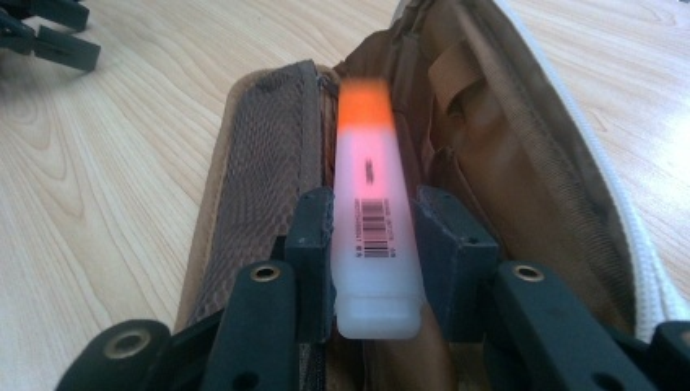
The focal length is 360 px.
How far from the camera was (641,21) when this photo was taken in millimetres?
308

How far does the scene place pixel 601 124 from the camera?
0.23 meters

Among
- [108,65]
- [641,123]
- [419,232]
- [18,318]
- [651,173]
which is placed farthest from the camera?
[108,65]

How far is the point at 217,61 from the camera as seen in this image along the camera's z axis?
30.2 centimetres

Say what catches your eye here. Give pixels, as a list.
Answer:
- marker (370, 202)

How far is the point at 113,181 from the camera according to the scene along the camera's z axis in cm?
22.5

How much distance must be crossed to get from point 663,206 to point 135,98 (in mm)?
360

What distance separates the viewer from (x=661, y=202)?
7.71 inches

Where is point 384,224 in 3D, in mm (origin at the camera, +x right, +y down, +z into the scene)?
(11, 8, 95)

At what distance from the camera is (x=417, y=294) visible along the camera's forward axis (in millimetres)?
85

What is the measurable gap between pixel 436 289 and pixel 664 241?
0.18m

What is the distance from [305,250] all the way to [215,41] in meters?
0.31

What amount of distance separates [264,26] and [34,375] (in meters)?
0.30

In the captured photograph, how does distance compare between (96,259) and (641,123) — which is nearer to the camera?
(96,259)

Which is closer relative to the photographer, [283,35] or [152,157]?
[152,157]

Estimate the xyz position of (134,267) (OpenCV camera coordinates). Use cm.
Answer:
(-11.2, 3.9, 18.8)

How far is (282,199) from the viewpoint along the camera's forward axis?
14.6 cm

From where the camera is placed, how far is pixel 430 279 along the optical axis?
8.3 cm
